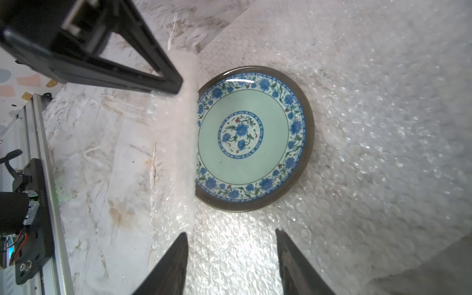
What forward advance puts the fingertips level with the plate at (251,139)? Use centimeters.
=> approx. 10.9cm
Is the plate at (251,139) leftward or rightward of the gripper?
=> right
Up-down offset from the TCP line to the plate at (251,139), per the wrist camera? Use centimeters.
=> 1.1cm up
